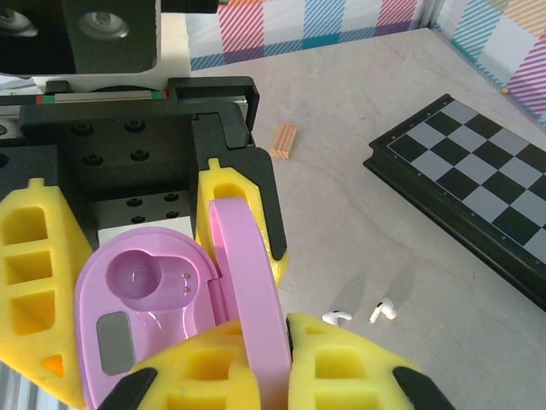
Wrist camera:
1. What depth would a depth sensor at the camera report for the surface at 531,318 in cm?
Estimated at 36.8 centimeters.
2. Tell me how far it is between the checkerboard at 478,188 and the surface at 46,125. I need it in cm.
They're about 46.0 centimeters apart.
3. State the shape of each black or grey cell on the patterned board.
square
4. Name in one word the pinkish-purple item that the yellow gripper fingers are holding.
case
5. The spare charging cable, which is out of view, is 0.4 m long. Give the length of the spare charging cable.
0.4 m
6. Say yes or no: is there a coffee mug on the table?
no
